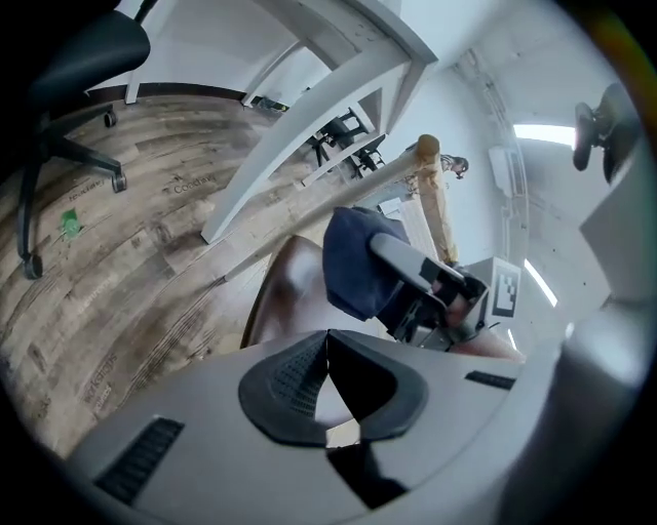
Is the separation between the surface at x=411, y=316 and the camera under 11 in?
yes
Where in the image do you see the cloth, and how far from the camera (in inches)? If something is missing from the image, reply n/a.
x=354, y=261, 6.2 in
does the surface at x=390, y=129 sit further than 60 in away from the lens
no
